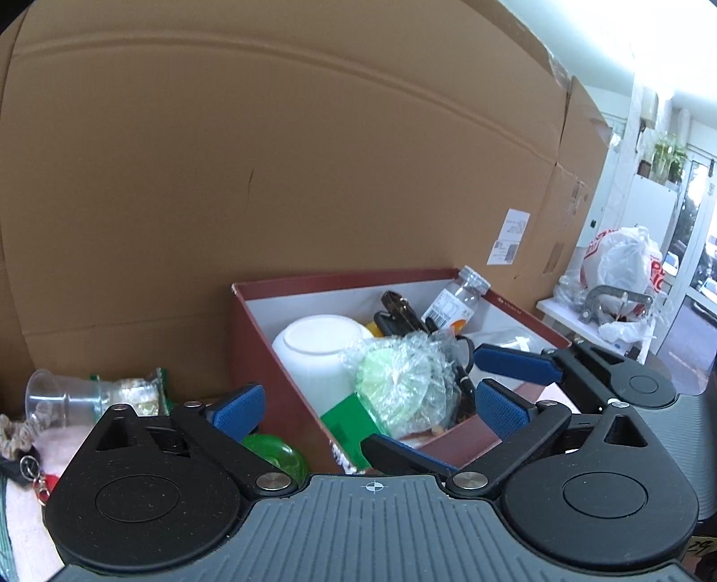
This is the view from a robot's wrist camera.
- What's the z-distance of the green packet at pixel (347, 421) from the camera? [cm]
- 20.8 cm
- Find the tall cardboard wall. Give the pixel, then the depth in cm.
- (291, 157), 25.1 cm
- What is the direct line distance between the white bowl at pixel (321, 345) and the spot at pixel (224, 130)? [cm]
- 18.1 cm
